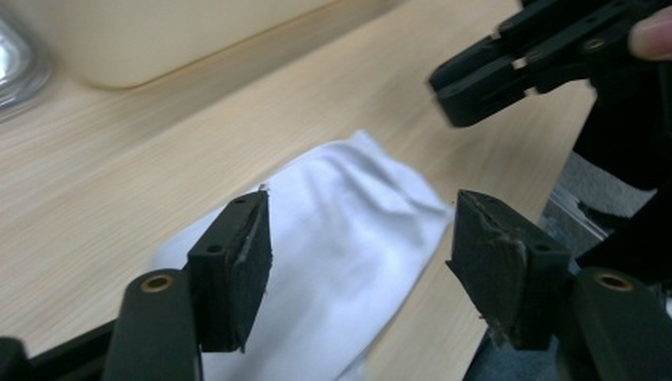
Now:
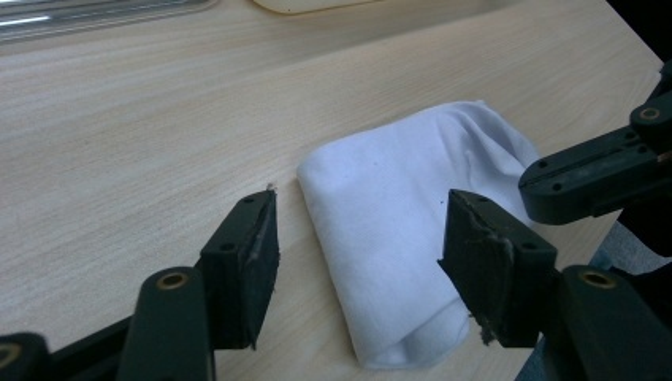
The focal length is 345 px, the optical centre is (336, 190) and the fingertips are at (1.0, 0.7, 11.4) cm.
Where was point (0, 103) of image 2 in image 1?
out of view
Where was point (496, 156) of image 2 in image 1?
[376, 194]
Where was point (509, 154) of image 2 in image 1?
[390, 189]
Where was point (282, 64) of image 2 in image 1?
[134, 145]
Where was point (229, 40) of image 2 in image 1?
[65, 135]
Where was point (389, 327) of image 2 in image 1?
out of view
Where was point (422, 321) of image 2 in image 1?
out of view
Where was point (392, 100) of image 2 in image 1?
[270, 150]
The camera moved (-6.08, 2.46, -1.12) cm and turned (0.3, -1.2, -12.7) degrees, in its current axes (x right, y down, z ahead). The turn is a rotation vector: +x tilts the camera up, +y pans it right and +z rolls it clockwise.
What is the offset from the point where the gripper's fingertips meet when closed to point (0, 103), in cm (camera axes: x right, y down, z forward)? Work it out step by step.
Same point in image 1: out of view, so can't triangulate
Estimated depth: about 12.3 cm
Right of the camera = (x - centre x) * depth / focal length = (0 - 336) * 12.3 / 345 = -12.0 cm
Down from the camera = (y - centre y) * depth / focal length = (103 - 190) * 12.3 / 345 = -3.1 cm
Offset = (right, down, depth) - fingertips = (-12.0, -3.1, 12.3) - (1.0, 0.7, 11.4) = (-13.0, -3.8, 0.9) cm
Between the fingers? no
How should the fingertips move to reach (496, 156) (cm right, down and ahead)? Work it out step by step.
Same point in image 1: (376, 194)
Lens distortion: small
With the camera's turn undone = (376, 194) rotated by (-0.3, 1.2, 12.7) degrees = (381, 205)
Disparity in x = 381 - 496 = -115 px
Pixels from centre = 381 - 336 = 45 px
Depth = (focal length * move right - pixels from centre * move ahead) / disparity = (345 * (-6.08) - 45 * (-1.12)) / (-115) = (-2097.6 - (-50.4)) / (-115) = -2047.2 / (-115) = 17.8 cm
Right of the camera = (x - centre x) * depth / focal length = (496 - 336) * 17.8 / 345 = 8.3 cm
Down from the camera = (y - centre y) * depth / focal length = (156 - 190) * 17.8 / 345 = -1.8 cm
Offset = (right, down, depth) - fingertips = (8.3, -1.8, 17.8) - (1.0, 0.7, 11.4) = (7.3, -2.5, 6.4) cm
Between the fingers? no
